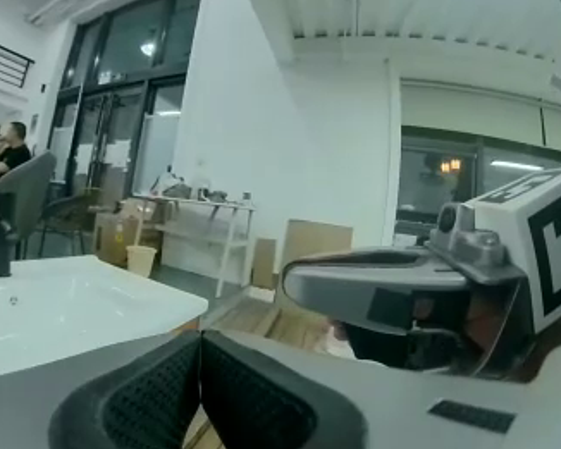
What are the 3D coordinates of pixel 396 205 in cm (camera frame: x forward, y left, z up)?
(246.2, -108.6, 16.2)

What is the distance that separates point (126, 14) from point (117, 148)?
9.704ft

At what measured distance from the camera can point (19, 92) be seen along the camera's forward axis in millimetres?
3257

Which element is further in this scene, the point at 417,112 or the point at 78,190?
the point at 78,190

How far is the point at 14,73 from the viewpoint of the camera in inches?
122.06

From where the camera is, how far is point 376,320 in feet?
0.462

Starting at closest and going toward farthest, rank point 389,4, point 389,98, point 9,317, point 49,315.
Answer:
point 9,317, point 49,315, point 389,4, point 389,98

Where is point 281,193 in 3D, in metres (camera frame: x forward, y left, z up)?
(2.652, -0.014, 0.311)

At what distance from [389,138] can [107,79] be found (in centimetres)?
431.1

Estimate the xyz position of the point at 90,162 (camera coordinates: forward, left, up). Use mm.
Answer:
(3412, 3088, 1017)

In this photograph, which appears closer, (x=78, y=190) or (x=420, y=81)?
(x=420, y=81)

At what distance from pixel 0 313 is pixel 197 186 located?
206.2 cm

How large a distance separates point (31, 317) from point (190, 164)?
2.756 meters

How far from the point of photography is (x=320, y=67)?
2560 millimetres

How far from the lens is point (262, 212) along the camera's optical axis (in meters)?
2.679

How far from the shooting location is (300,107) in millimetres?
2610

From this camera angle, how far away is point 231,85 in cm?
271.9

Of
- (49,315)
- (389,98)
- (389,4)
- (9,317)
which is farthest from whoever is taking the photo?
(389,98)

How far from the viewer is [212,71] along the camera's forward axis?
275.5 centimetres

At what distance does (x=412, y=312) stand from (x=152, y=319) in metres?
0.407

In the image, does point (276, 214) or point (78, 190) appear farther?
point (78, 190)

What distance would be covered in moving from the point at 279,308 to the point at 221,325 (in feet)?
2.646

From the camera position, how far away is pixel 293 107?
2.619m
